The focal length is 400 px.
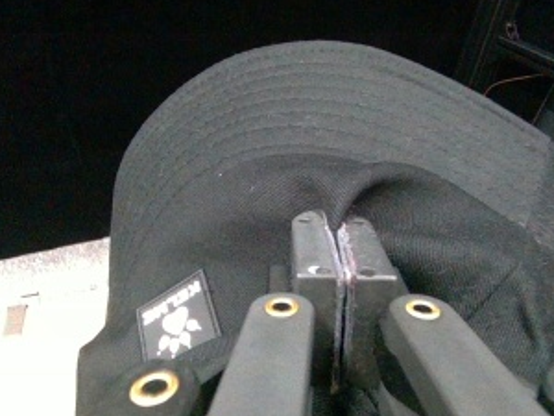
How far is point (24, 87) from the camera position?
2.940 feet

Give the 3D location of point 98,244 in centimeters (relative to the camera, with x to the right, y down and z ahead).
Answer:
(-57.8, 12.0, 131.5)

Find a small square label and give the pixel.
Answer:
(176, 322)

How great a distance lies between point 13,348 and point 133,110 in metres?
0.708

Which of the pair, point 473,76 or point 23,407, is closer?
point 23,407

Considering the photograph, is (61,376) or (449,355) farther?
(61,376)

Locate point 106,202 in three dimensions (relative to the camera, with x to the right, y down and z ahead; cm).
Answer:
(-49.7, -1.6, 118.1)

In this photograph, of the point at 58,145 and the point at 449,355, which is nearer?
the point at 449,355

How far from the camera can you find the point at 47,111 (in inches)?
37.31

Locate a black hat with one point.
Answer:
(359, 165)

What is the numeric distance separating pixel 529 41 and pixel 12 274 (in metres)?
1.655

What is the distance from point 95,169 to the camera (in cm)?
109.2

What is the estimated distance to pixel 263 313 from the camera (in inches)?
2.74

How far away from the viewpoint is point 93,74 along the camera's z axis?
0.935m

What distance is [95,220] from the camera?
1217 millimetres

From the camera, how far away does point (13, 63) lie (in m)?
0.860

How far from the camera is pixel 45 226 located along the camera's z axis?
116.0 centimetres

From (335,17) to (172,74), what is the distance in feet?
1.459

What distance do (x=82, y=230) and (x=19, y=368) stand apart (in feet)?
2.811
